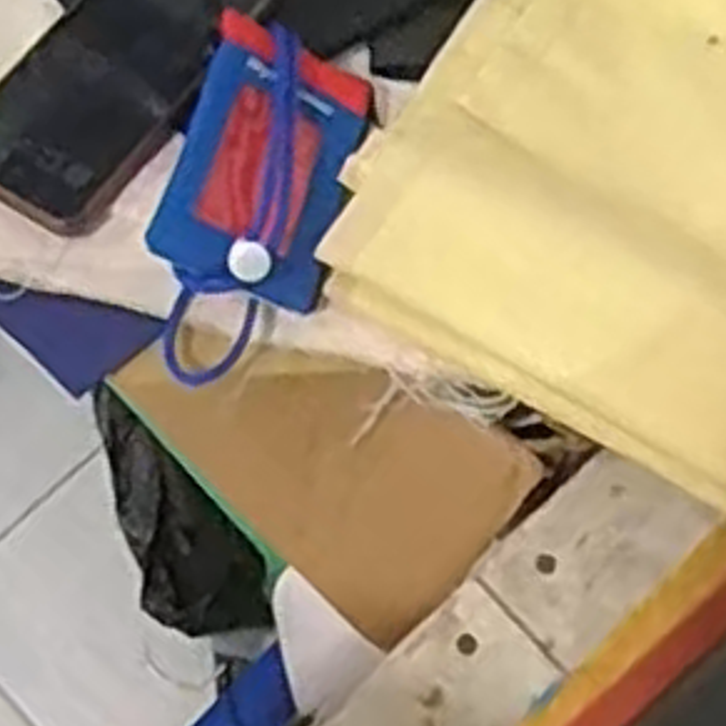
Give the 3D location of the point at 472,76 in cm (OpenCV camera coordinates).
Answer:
(5.0, -13.0, 65.2)

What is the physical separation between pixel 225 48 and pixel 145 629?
2.211 ft

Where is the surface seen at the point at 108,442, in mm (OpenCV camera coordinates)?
(-211, 66, 1183)

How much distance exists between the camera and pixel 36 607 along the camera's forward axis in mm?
1190

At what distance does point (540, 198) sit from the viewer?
61.4 centimetres

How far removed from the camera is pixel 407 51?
682 millimetres

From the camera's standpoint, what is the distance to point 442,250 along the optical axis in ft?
1.949

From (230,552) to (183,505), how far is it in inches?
2.25

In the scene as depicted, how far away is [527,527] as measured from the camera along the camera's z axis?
0.616m

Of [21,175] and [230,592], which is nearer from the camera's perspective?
[21,175]

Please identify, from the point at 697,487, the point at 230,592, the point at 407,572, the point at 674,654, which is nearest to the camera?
the point at 674,654

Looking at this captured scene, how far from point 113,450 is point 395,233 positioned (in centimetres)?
64.3

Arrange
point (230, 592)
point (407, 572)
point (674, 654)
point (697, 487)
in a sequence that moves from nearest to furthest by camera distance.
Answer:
point (674, 654) < point (697, 487) < point (407, 572) < point (230, 592)

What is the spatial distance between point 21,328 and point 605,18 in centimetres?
30.8

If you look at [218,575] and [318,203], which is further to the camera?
[218,575]

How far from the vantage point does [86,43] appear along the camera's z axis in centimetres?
65.2

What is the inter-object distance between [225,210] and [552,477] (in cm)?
17.9

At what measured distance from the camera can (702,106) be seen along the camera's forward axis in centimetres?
66.0

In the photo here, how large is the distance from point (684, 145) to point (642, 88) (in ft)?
0.127

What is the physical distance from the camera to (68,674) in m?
1.168

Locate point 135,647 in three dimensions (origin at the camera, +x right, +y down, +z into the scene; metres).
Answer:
(-0.185, 0.231, 1.171)

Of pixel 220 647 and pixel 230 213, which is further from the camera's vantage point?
pixel 220 647

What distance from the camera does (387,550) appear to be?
669 mm
